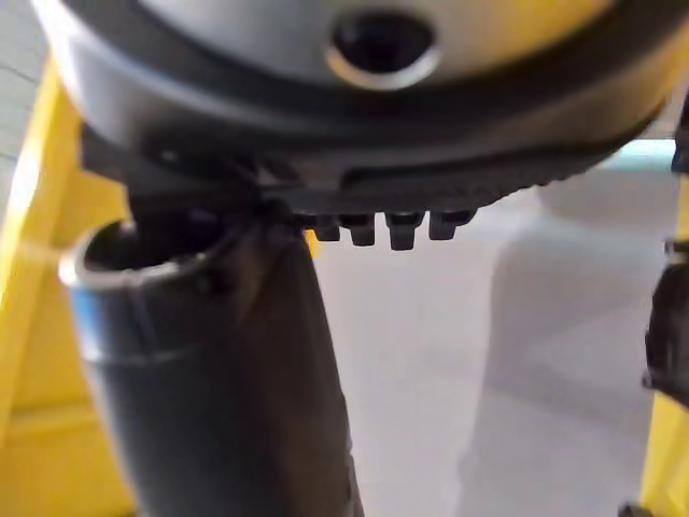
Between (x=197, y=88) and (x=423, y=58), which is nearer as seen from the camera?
(x=197, y=88)

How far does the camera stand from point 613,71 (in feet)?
0.136

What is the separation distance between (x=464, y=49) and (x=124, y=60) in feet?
0.198

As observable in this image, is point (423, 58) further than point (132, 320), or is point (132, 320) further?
point (423, 58)

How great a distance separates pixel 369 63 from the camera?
6.3cm

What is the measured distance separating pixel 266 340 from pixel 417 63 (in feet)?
0.191

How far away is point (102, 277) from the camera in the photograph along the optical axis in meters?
0.045

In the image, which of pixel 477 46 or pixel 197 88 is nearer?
pixel 197 88

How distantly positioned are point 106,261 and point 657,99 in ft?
0.294

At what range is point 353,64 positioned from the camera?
5.8 centimetres

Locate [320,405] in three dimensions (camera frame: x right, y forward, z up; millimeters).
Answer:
(-6, 63, -27)

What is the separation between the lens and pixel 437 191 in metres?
0.053

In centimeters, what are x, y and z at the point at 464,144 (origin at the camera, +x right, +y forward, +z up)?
(1.6, 4.6, 1.7)

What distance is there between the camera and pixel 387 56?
0.070m

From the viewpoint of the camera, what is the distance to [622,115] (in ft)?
0.154

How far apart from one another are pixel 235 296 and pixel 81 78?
0.034 meters

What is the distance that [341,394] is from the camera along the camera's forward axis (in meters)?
0.069

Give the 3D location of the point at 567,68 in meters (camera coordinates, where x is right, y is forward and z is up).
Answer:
(0.028, 0.041, 0.025)

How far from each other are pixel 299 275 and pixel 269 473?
35mm

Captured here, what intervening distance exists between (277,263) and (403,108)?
30 millimetres

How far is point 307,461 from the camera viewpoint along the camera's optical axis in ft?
0.203
